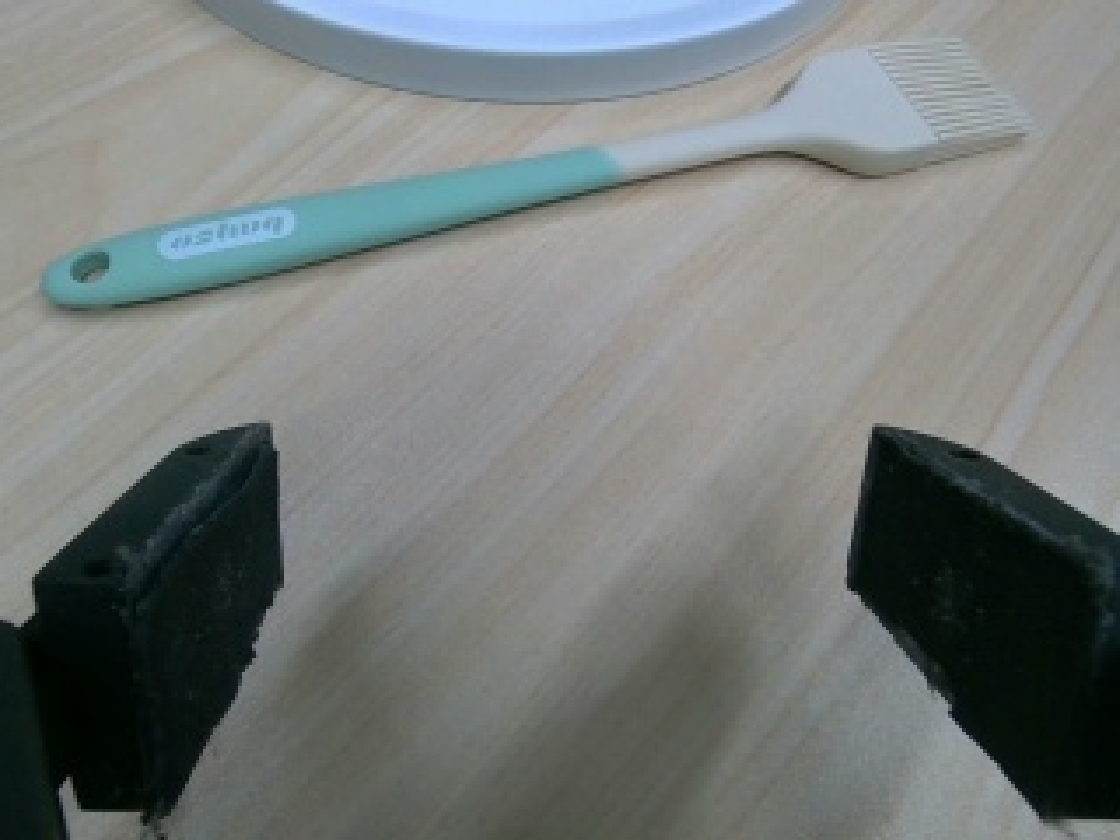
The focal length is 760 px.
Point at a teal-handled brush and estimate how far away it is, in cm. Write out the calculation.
Pixel: (890, 110)
Opposite edges: (89, 245), (999, 89)
Size in the image = √((999 - 89)² + (245 - 89)²) = 923 px
Actual size ≈ 19.5 cm
Distance from the camera = focal length · actual size / size in the image = 760 · 19.5 / 923 = 16.1 cm
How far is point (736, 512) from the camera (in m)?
0.125
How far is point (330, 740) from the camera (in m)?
0.107
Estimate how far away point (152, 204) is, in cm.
14.8
